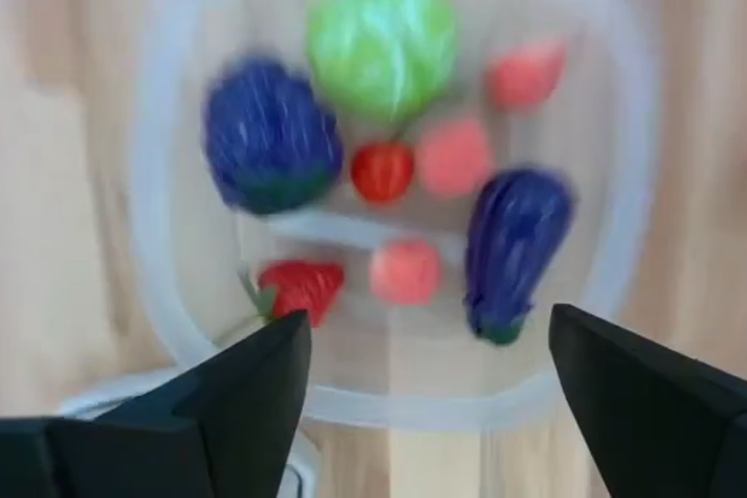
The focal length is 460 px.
The strawberry at <300, 287> is positioned to the gripper's left.
The vertical component of the green cabbage at <382, 51>'s offset from the gripper axis, in the wrist image, is 0.064 meters up.
The remaining forward travel before the fingers are even with the green cabbage at <382, 51> is 0.059 meters.
Measured sideways from the fingers, the position of the purple eggplant at <513, 250> is 0.035 meters right.
